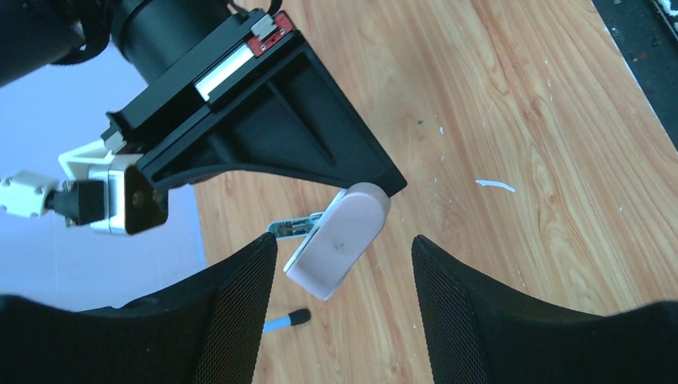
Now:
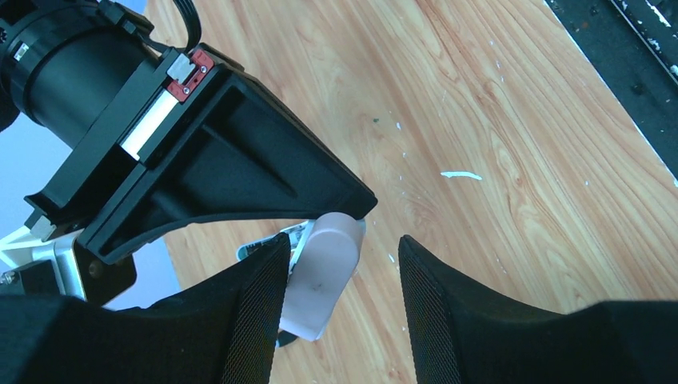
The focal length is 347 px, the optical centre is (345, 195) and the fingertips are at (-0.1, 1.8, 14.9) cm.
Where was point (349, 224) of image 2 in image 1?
[379, 194]
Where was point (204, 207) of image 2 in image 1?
[251, 157]
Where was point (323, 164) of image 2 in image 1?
[364, 139]
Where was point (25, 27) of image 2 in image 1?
out of view
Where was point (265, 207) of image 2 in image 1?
[305, 169]
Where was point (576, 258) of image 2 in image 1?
[598, 280]
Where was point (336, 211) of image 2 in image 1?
[369, 182]
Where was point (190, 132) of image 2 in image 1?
[256, 86]
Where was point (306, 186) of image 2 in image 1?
[345, 157]
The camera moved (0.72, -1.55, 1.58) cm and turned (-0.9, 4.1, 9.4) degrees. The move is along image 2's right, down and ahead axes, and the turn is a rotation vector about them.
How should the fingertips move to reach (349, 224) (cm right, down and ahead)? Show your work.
Match in image 1: (379, 194)
Lens distortion: small
Without the rotation = (379, 194) rotated by (0.9, -4.1, -9.4) degrees = (353, 185)
Disparity in y = 185 - 224 = -39 px
Pixels from centre = 185 - 195 = -10 px
Depth = (focal length · move down - pixels from centre · move ahead) / disparity = (347 · (-1.55) - (-10) · 1.58) / (-39) = (-537.85 - (-15.8)) / (-39) = -522.05 / (-39) = 13.4 cm
Right of the camera = (x - centre x) · depth / focal length = (349 - 345) · 13.4 / 347 = 0.2 cm
Down from the camera = (y - centre y) · depth / focal length = (224 - 195) · 13.4 / 347 = 1.1 cm
Offset = (right, down, depth) - fingertips = (0.2, 1.1, 13.4) - (-0.1, 1.8, 14.9) = (0.3, -0.7, -1.5) cm
If I closed now, would that point be between the fingertips? maybe
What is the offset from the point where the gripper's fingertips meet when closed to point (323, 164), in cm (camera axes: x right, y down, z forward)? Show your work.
Match in image 1: (364, 139)
Lens distortion: small
Without the rotation = (364, 139) rotated by (0.9, -4.1, -9.4) degrees = (329, 133)
Disparity in y = 133 - 164 = -31 px
Pixels from centre = 133 - 195 = -62 px
Depth = (focal length · move down - pixels from centre · move ahead) / disparity = (347 · (-1.55) - (-62) · 1.58) / (-31) = (-537.85 - (-97.96)) / (-31) = -439.89 / (-31) = 14.2 cm
Right of the camera = (x - centre x) · depth / focal length = (323 - 345) · 14.2 / 347 = -0.9 cm
Down from the camera = (y - centre y) · depth / focal length = (164 - 195) · 14.2 / 347 = -1.3 cm
Offset = (right, down, depth) - fingertips = (-0.9, -1.3, 14.2) - (-0.1, 1.8, 14.9) = (-0.8, -3.1, -0.7) cm
If I closed now, would that point be between the fingertips? no
